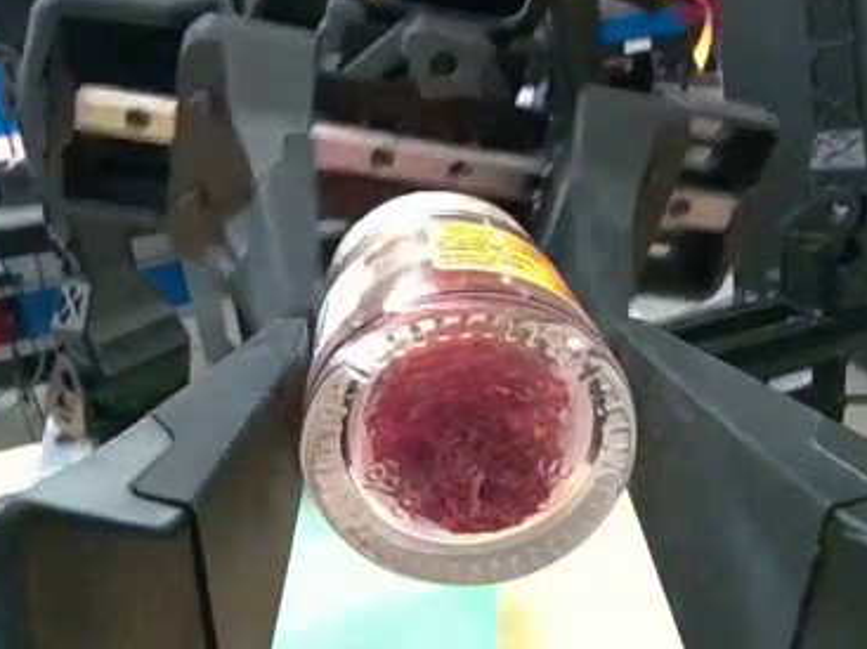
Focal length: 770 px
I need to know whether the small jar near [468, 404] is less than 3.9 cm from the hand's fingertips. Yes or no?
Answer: yes
